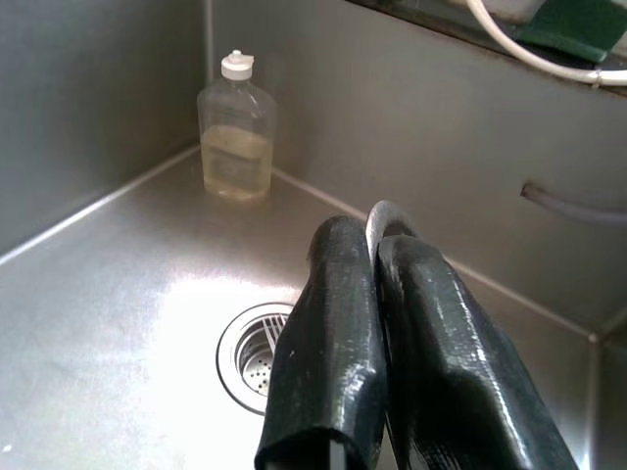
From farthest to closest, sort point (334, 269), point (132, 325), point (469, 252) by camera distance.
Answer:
point (469, 252)
point (132, 325)
point (334, 269)

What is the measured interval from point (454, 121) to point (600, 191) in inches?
5.13

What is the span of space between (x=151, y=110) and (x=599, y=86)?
406 millimetres

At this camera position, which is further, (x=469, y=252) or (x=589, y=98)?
(x=469, y=252)

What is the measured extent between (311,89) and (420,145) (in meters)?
0.129

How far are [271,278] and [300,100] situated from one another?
0.194 m

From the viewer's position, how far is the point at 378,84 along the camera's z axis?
1.212 ft

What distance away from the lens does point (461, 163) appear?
14.52 inches

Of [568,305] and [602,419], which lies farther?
[568,305]

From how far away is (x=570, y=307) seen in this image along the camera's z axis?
1.295ft

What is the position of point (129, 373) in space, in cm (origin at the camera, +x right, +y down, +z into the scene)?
(-14.8, 11.6, 31.4)

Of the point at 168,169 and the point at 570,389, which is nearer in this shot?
the point at 570,389

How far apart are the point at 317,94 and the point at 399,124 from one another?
0.093 meters

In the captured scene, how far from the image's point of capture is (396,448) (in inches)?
2.44

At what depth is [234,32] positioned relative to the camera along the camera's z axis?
42.1cm

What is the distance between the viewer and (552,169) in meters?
0.331

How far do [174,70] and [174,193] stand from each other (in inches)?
5.34

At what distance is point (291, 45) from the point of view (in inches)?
15.56

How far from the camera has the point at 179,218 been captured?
1.432ft

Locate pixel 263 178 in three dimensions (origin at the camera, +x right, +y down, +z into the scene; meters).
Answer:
(-0.059, -0.058, 0.447)

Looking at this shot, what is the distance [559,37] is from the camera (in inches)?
11.45

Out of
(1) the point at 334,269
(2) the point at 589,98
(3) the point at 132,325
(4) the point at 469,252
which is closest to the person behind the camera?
(1) the point at 334,269

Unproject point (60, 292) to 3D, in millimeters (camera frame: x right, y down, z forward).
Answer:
(-228, 56, 351)
